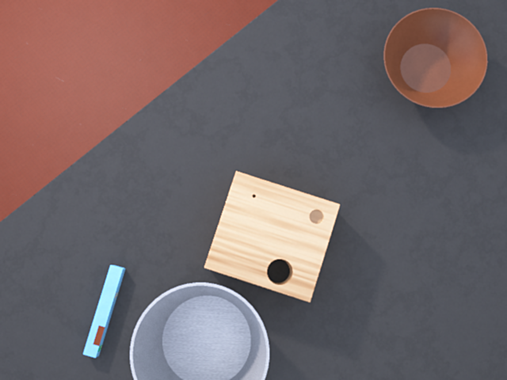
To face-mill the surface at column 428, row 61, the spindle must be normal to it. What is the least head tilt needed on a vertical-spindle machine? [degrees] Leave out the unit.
0

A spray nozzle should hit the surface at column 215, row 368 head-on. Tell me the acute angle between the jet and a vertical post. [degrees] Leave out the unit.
0

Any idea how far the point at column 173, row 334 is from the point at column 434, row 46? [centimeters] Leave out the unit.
47

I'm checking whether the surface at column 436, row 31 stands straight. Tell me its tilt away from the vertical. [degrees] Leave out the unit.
39

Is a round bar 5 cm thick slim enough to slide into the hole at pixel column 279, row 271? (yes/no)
no

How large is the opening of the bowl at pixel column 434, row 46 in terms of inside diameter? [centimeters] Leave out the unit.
12

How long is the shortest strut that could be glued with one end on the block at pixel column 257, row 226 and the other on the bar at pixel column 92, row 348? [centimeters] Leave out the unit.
10

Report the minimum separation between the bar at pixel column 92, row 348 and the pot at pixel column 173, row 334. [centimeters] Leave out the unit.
6

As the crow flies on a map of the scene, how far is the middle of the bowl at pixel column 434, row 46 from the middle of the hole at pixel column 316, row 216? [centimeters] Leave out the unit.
23

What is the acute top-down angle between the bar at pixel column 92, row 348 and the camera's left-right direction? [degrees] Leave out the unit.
74

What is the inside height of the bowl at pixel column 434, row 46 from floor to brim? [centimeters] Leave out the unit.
4

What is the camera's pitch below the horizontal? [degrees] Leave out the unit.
83

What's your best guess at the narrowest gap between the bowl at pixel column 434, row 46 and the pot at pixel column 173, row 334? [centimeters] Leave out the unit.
30

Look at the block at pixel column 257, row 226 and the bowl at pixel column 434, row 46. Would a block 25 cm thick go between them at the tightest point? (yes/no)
no

